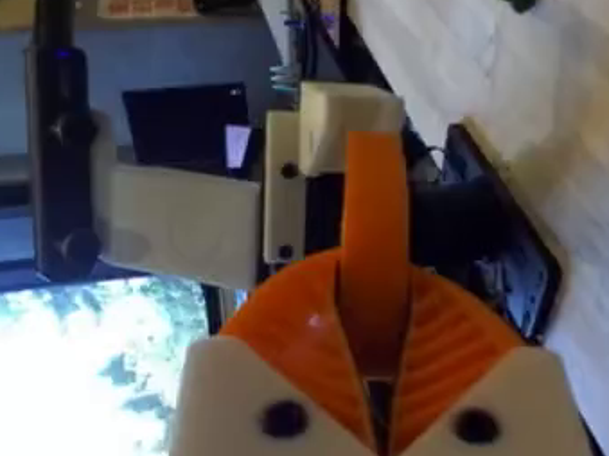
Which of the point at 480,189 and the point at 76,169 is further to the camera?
the point at 480,189

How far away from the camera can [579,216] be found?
1.285ft

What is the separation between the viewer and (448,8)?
56.7cm

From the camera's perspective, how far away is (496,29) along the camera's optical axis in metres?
0.48

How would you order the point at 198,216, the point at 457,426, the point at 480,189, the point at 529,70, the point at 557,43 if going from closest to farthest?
the point at 457,426 < the point at 198,216 < the point at 557,43 < the point at 529,70 < the point at 480,189

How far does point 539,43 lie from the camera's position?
0.42 meters

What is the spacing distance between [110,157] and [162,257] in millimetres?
60

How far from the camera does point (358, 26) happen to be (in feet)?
2.91

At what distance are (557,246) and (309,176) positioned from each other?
0.672 feet

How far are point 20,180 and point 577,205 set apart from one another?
360.5 cm

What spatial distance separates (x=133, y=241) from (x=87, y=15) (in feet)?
10.62

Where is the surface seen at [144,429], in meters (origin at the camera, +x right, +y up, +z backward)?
(-0.796, -1.019, -3.378)

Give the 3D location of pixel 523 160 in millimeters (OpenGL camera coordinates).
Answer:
(157, 48, -458)

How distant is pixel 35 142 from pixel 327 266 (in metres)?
0.24

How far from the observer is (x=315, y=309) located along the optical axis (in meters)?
0.17

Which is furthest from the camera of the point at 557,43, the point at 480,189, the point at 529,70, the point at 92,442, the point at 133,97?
the point at 92,442

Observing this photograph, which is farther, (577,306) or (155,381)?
(155,381)

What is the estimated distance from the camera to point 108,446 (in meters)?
3.33

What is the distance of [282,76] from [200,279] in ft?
4.85

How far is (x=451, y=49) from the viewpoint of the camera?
568 mm

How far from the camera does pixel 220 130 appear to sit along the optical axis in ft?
7.01

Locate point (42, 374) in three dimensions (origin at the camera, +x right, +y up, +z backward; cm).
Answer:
(-129.2, -73.1, -339.5)

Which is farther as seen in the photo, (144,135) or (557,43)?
(144,135)
